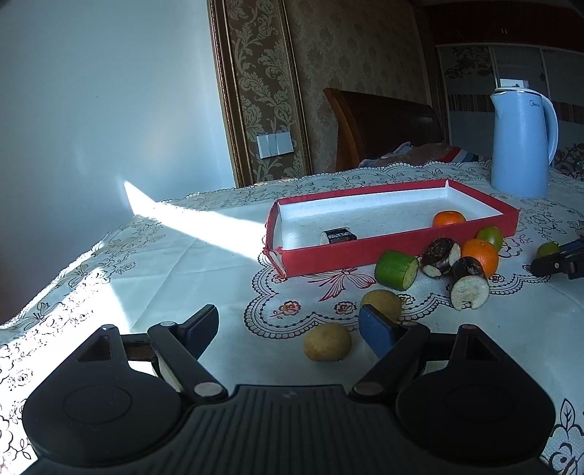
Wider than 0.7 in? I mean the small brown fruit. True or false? True
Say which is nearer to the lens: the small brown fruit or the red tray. The small brown fruit
